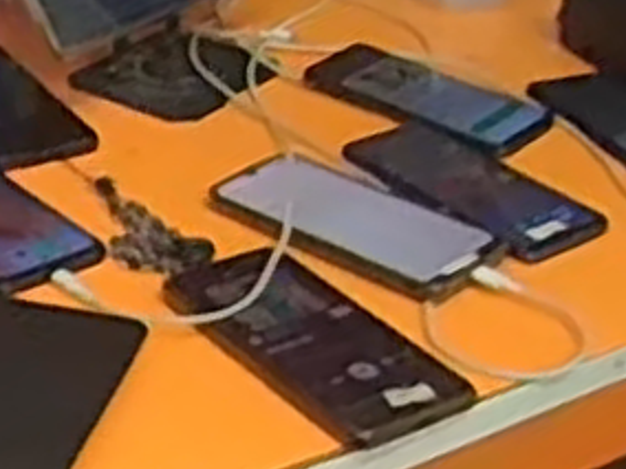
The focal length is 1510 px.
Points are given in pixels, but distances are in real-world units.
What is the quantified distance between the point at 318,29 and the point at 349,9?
3.5 centimetres

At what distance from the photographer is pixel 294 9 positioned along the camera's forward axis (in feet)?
4.022

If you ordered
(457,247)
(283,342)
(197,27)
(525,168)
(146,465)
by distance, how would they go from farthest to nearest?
(197,27) → (525,168) → (457,247) → (283,342) → (146,465)

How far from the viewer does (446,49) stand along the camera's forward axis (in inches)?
45.55

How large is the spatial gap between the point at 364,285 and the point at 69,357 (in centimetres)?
18.0

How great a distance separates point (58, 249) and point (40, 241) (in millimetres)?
16

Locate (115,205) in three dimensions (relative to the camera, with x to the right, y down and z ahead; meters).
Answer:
(-0.119, -0.017, 0.902)

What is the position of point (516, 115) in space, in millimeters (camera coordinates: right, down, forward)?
(135, -79, 1001)

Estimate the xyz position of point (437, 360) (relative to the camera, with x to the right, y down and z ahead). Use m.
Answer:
(0.063, 0.064, 0.771)

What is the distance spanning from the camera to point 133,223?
88.3 cm

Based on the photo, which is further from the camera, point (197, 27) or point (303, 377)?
point (197, 27)

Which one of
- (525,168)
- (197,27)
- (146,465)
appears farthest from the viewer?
(197,27)

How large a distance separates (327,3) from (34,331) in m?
0.535

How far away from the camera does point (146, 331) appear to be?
763 millimetres

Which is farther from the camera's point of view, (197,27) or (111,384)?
(197,27)

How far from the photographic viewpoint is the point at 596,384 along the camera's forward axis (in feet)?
2.618

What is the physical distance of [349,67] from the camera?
1.053 m

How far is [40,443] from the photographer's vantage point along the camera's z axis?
675mm

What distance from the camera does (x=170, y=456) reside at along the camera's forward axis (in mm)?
700

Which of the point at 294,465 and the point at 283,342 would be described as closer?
the point at 294,465

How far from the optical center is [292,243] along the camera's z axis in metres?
0.867

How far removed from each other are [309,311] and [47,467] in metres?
0.182

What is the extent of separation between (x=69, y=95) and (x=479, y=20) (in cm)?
32.7
